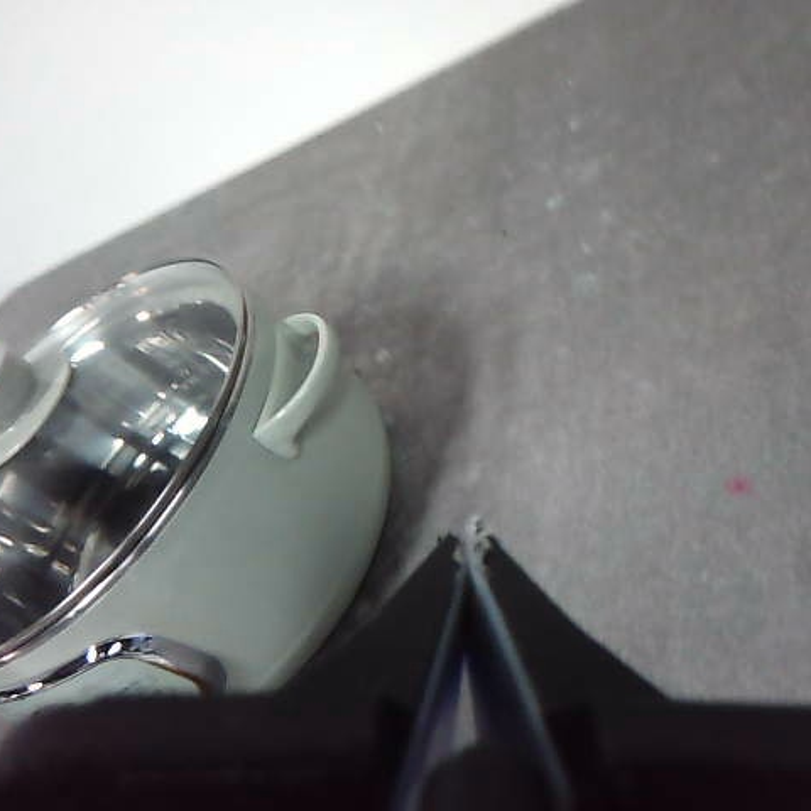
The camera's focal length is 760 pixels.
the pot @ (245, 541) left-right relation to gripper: Left
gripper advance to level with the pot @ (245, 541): 18.3 centimeters
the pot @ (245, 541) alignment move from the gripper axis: 10.3 centimeters left, 11.0 centimeters down
